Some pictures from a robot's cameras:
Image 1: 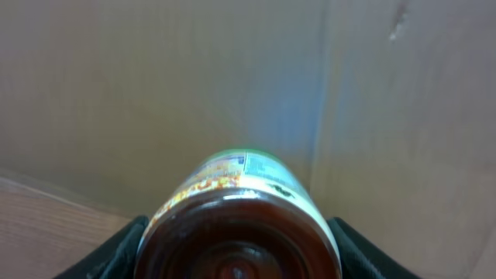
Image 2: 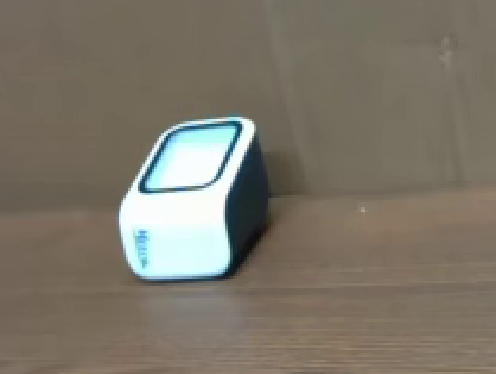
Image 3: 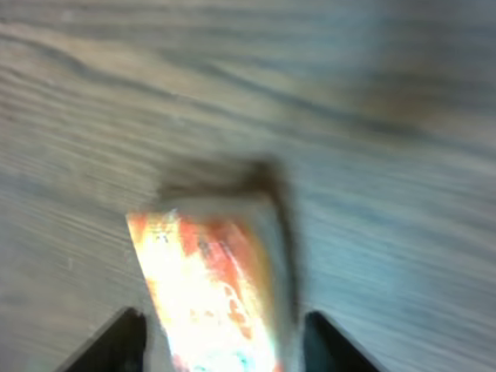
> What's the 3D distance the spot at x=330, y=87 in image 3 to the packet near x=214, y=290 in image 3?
7.5 centimetres
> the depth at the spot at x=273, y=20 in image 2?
65.5 centimetres
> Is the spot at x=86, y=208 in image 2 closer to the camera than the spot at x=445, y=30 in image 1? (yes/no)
no
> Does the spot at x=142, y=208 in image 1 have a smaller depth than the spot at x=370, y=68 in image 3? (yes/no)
no
